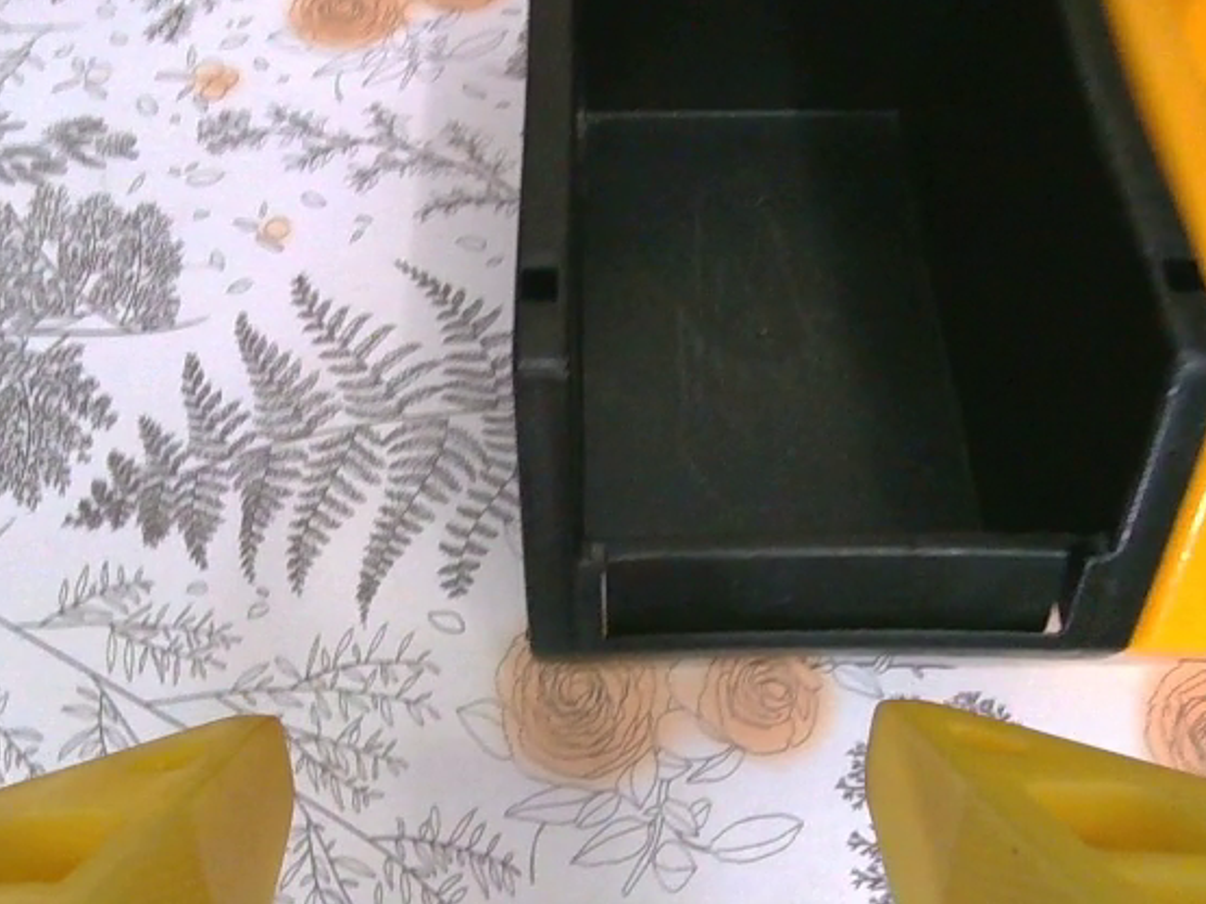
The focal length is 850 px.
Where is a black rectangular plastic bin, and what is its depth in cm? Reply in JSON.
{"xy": [872, 361], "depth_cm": 22.5}
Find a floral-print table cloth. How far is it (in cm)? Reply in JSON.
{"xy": [187, 166], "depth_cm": 26.1}
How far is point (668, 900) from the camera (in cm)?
17.8
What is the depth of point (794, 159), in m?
0.253
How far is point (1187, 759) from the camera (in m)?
0.187
